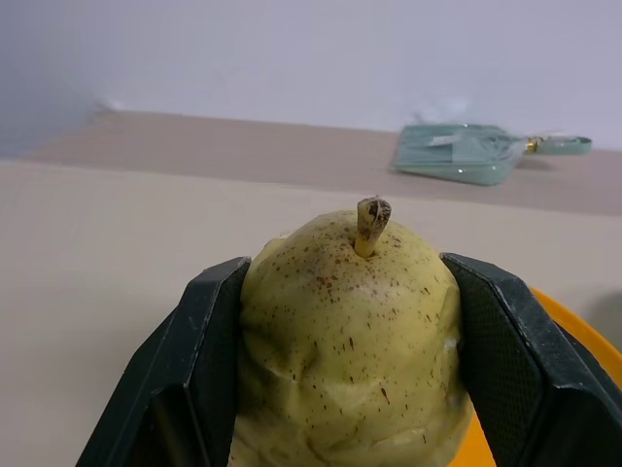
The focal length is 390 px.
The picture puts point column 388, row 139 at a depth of 502mm.
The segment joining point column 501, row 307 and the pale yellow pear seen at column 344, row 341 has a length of 30mm.
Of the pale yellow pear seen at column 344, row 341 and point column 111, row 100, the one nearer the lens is the pale yellow pear seen at column 344, row 341.
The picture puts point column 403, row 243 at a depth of 85mm.
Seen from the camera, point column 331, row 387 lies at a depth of 70mm.
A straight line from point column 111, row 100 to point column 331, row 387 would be 587mm long.
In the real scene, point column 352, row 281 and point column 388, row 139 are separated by 457mm, point to point.
